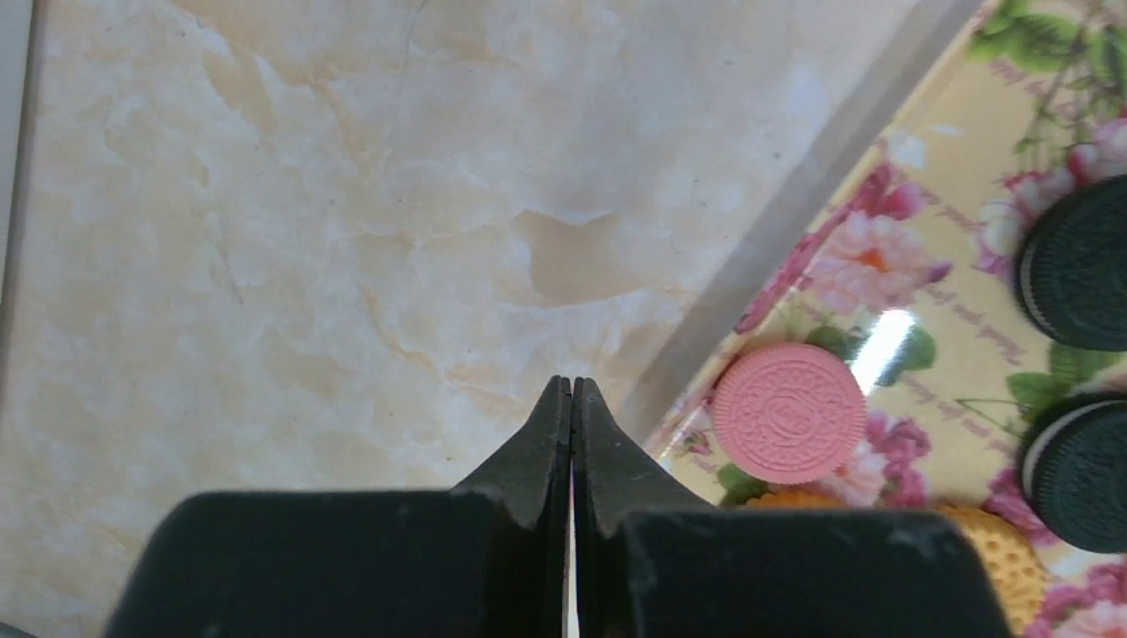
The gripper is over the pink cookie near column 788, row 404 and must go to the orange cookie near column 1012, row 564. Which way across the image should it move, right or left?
right

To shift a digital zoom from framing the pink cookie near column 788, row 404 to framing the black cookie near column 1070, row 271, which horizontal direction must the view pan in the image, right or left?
right

